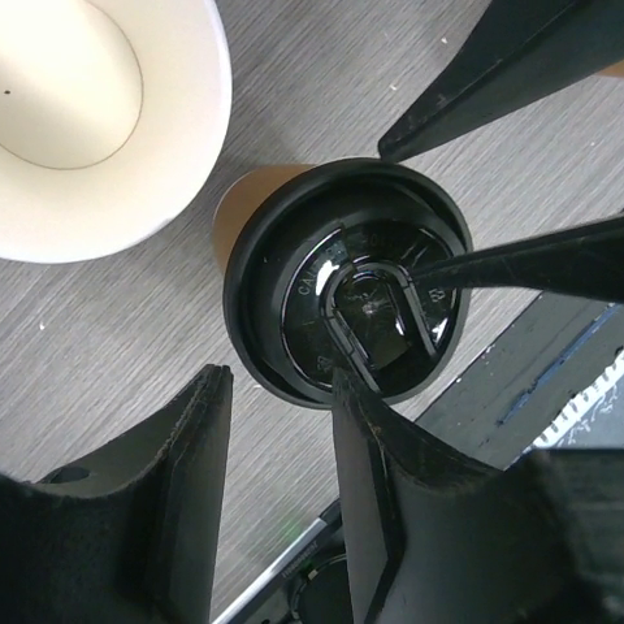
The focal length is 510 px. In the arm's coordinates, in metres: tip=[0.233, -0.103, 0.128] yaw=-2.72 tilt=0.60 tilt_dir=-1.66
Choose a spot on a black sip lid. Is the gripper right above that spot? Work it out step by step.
Black sip lid: at (323, 295)
Going straight down, the gripper lands at: (264, 355)
Error right in the picture ≈ 0.017 m
Error up in the picture ≈ 0.021 m
Picture right, in the arm's axes = (cos(yaw), sin(yaw)) = (cos(-2.72), sin(-2.72)) = (-0.912, -0.409)
Picture up, in the arm's axes = (-sin(yaw), cos(yaw)) = (0.409, -0.912)
Move = error right × picture right + error up × picture up = 0.017 × (-0.912, -0.409) + 0.021 × (0.409, -0.912) = (-0.007, -0.026) m
Goal = tip + move = (0.233, -0.103) + (-0.007, -0.026) = (0.226, -0.129) m
Distance to move = √((-0.007)² + (-0.026)²) = 0.027 m
Lined up (within 0.02 m)? 0.027 ≥ 0.02, so no
